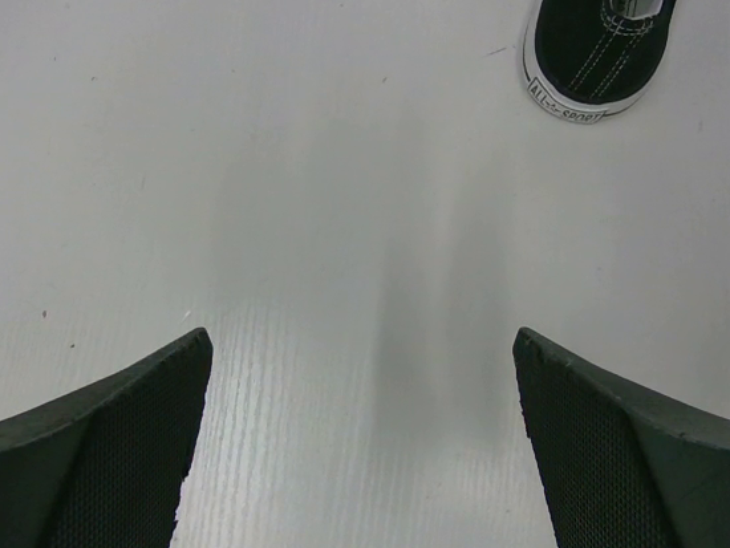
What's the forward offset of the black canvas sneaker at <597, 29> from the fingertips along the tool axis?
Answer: 12.6 cm
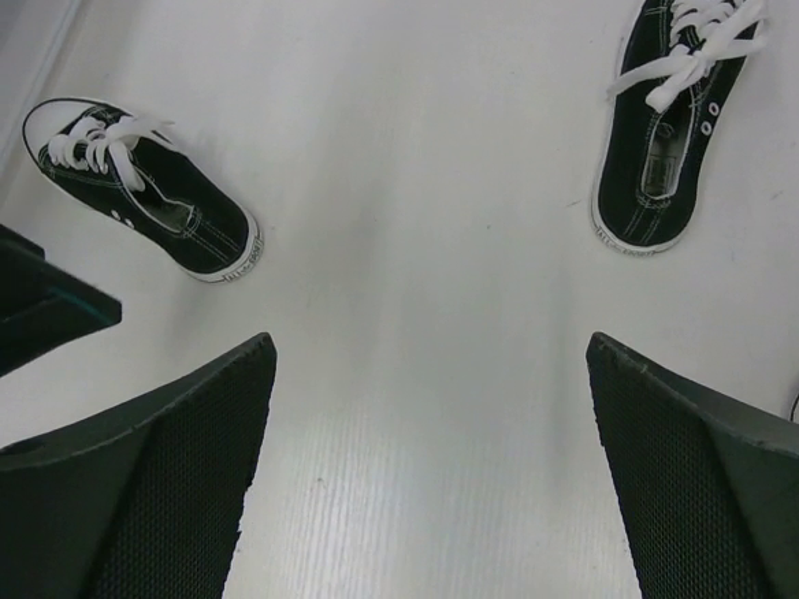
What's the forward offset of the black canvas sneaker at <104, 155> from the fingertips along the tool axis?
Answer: 22.5 cm
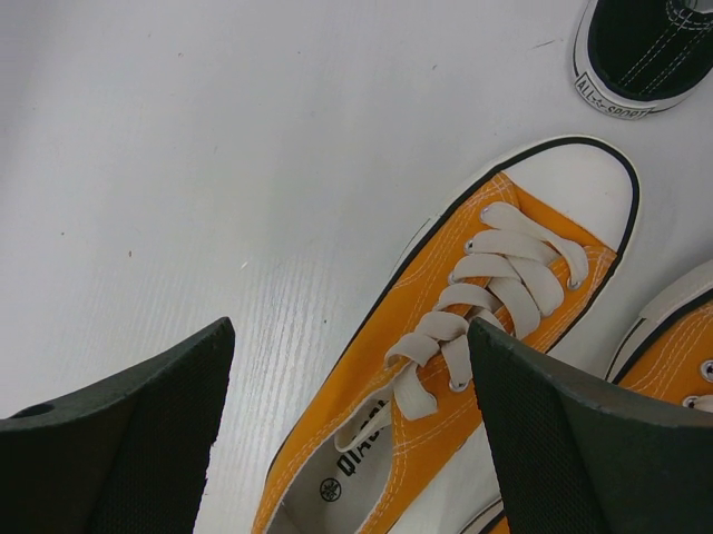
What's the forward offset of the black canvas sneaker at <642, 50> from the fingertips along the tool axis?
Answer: 10.7 cm
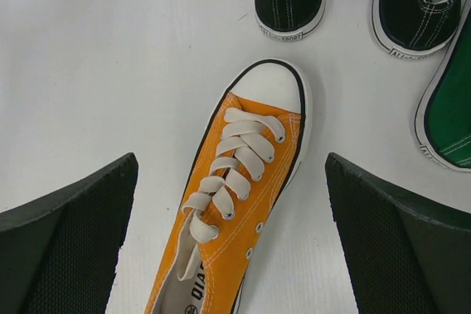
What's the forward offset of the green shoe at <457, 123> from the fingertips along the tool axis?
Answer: 4.8 cm
